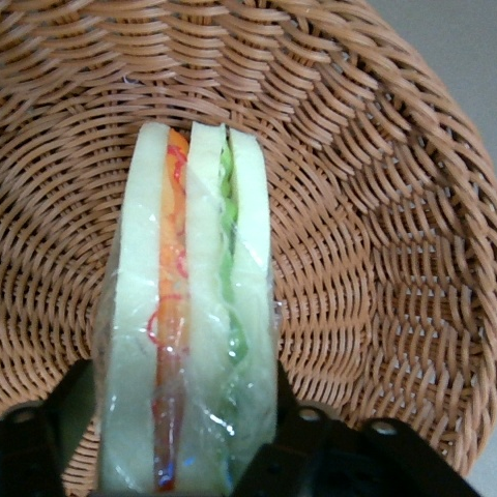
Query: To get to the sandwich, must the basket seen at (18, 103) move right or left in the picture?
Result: Right.
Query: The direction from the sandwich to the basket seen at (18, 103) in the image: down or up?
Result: Up.
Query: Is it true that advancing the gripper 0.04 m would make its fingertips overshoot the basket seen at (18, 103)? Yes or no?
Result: Yes.
